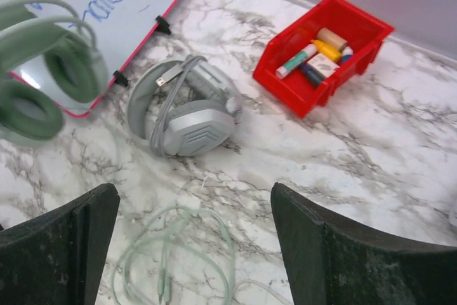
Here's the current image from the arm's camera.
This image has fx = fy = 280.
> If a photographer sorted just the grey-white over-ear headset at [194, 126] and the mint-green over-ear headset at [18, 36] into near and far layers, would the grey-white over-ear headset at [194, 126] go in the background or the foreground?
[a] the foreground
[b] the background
b
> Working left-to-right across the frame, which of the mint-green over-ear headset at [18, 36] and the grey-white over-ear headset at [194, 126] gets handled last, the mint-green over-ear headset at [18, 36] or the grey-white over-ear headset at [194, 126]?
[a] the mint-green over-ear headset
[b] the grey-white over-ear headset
b
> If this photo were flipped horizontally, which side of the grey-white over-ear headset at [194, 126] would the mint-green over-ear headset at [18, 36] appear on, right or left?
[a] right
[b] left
a
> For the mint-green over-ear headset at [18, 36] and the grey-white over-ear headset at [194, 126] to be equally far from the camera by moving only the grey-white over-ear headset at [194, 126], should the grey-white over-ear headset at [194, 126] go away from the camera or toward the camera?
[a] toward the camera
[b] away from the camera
a
